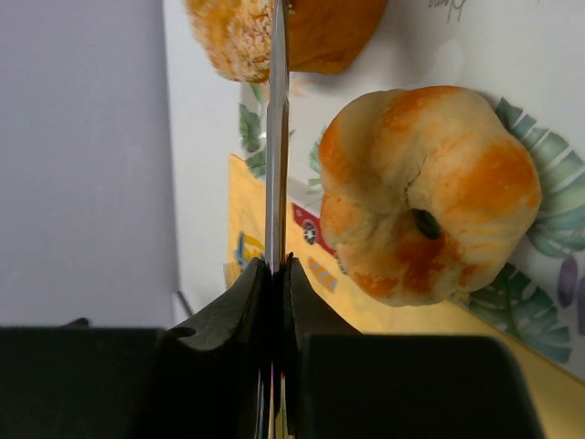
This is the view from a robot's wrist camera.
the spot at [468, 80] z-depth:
165 millimeters.
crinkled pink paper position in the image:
No crinkled pink paper visible.
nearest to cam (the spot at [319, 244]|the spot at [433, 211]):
The spot at [433, 211].
